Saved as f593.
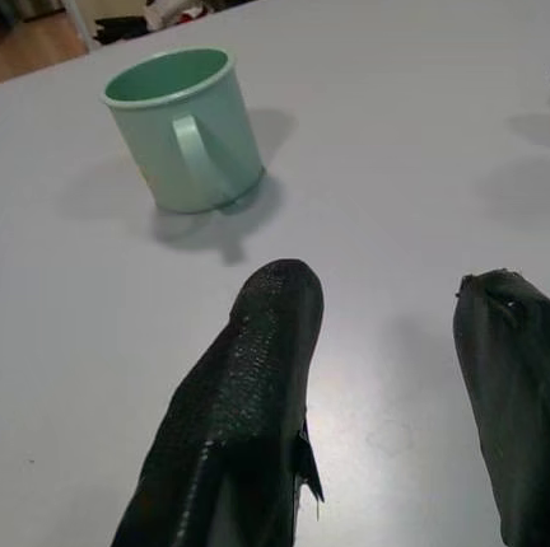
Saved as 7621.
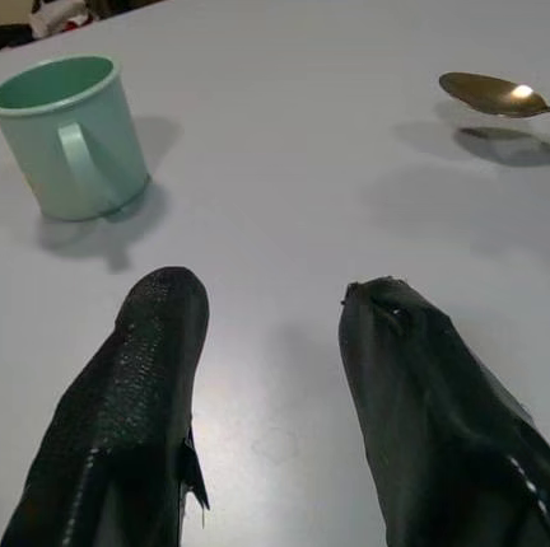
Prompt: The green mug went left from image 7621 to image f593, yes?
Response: No.

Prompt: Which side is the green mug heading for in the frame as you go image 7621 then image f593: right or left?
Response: Right.

